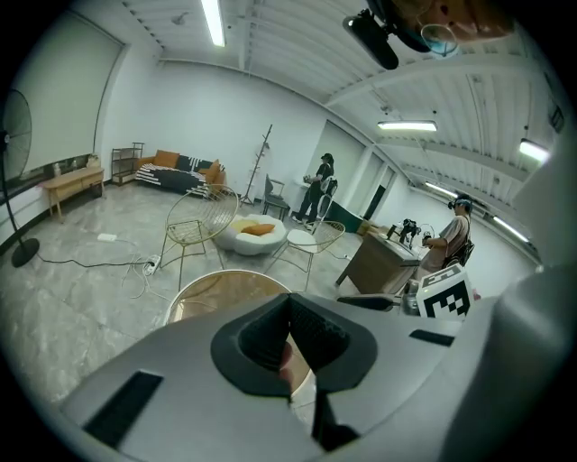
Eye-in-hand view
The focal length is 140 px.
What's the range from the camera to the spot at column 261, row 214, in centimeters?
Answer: About 268.6cm
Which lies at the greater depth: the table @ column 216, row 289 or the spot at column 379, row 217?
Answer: The spot at column 379, row 217
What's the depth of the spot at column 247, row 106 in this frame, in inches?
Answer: About 86.1in
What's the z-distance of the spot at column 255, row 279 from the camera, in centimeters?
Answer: About 71.0cm
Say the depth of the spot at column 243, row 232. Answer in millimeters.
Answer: About 1359mm
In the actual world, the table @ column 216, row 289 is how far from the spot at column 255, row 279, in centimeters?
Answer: About 20.9cm
